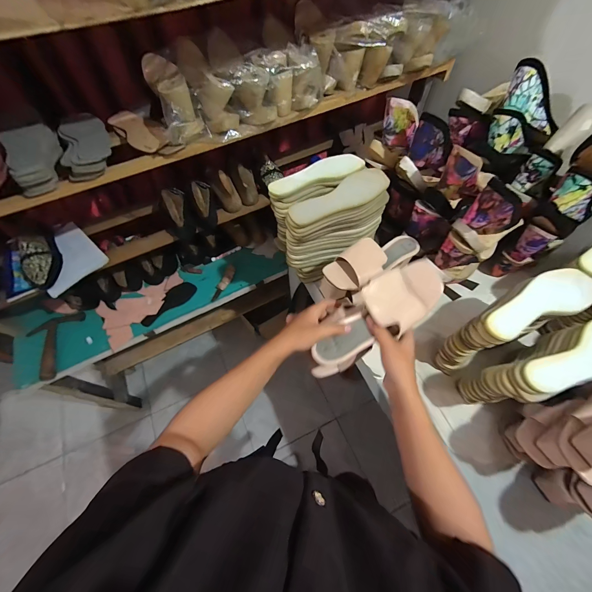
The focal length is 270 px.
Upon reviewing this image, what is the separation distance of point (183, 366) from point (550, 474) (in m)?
1.410

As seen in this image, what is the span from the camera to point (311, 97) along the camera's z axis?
635mm

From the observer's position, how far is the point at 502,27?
683 millimetres

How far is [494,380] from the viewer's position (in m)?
0.483

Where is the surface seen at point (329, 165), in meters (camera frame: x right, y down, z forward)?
(0.081, -0.310, 0.643)

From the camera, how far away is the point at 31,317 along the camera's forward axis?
87.1 centimetres

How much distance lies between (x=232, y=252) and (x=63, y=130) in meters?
0.538

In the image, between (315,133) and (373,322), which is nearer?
(373,322)

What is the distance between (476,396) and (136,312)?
0.976 meters

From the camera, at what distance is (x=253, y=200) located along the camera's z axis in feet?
2.768

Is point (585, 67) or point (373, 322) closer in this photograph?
point (373, 322)

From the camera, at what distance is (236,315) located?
4.384 feet

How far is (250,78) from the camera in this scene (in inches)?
22.27

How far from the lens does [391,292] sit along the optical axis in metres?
0.428

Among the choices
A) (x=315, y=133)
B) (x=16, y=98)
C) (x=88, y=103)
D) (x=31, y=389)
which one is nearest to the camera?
(x=16, y=98)

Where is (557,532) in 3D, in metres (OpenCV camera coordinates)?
(0.457, 0.413, 0.473)

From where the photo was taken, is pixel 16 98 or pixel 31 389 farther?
pixel 31 389

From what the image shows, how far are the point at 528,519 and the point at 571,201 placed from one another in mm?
623

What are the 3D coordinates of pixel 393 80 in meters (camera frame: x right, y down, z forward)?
(0.263, -0.581, 0.729)

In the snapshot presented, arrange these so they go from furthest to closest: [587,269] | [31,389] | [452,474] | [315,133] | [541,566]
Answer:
[315,133] → [31,389] → [587,269] → [541,566] → [452,474]

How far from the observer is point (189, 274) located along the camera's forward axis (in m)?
0.960

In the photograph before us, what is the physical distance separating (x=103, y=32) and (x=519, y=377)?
109.0 cm

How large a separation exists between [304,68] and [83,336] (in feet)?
3.164
